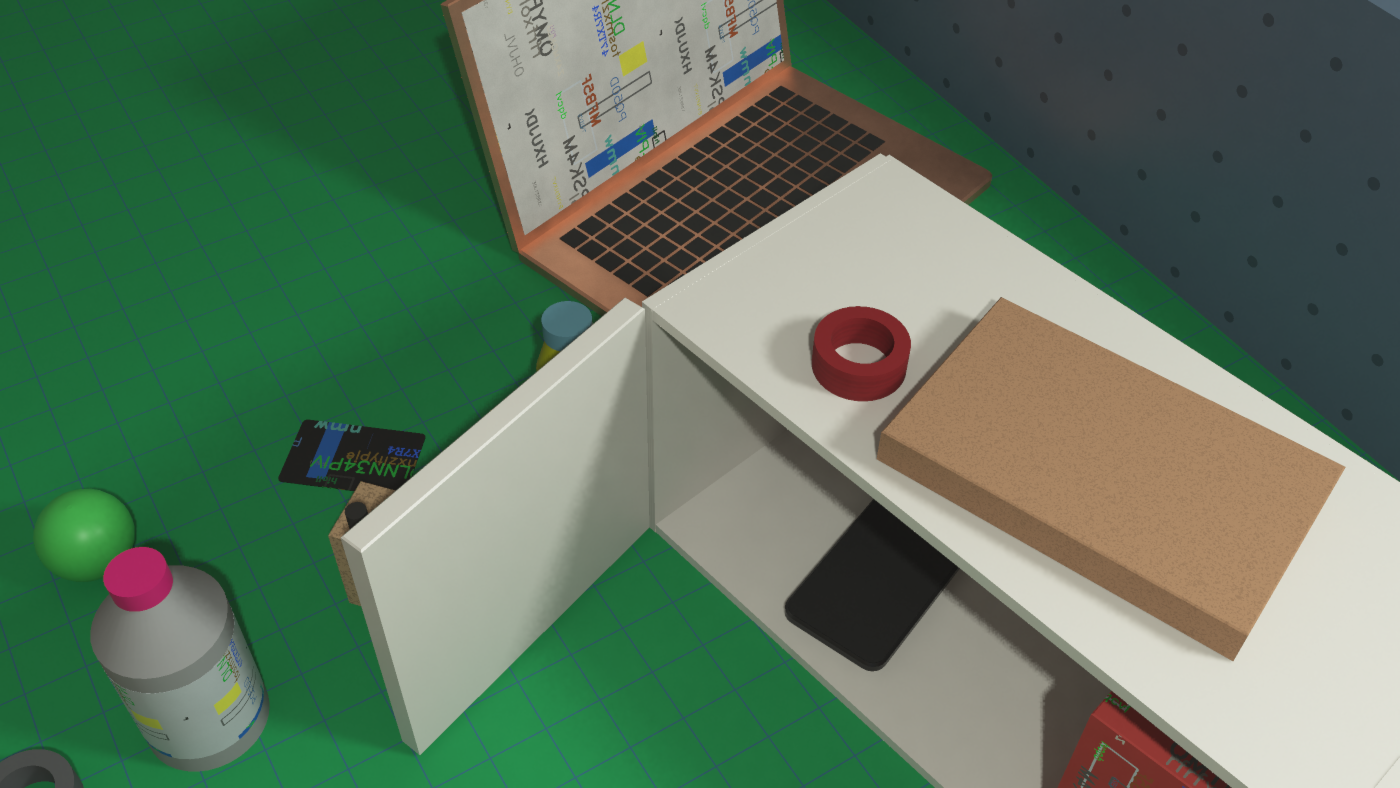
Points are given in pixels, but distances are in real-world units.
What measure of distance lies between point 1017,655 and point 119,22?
0.966 metres

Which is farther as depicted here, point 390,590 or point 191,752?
point 191,752

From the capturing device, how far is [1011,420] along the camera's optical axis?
667mm

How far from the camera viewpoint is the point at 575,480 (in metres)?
0.777

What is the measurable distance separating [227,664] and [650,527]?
275 millimetres

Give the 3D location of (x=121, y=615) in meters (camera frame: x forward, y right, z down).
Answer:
(0.700, -0.290, 0.111)

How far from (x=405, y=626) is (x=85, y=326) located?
1.494ft

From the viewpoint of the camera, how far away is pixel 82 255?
3.467ft

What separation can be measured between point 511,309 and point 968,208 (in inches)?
14.61

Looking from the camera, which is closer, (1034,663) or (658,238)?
(1034,663)

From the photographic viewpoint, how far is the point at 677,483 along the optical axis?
87.7 cm

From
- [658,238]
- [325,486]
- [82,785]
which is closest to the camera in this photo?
[82,785]

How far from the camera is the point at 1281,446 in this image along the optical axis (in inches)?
25.93

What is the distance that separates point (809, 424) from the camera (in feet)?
2.272

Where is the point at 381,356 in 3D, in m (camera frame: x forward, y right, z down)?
(0.993, -0.226, -0.027)

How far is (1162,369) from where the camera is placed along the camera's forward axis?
72.1cm

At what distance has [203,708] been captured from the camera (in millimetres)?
739
